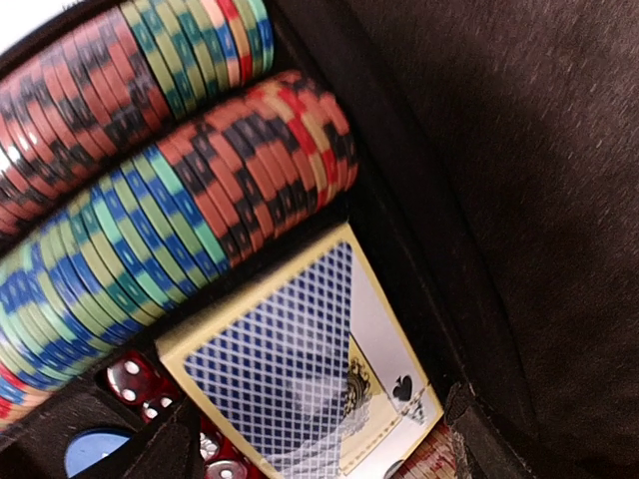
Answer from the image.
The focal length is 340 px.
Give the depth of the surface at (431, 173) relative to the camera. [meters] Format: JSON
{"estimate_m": 0.096}
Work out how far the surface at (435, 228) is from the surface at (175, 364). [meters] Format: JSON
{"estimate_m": 0.085}
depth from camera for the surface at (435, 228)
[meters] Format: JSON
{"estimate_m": 0.098}
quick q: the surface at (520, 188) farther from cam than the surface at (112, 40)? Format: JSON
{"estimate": true}
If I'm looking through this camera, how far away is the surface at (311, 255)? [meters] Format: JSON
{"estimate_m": 0.097}
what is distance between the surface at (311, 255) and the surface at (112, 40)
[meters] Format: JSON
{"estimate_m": 0.079}
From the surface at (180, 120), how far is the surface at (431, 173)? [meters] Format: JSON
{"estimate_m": 0.073}
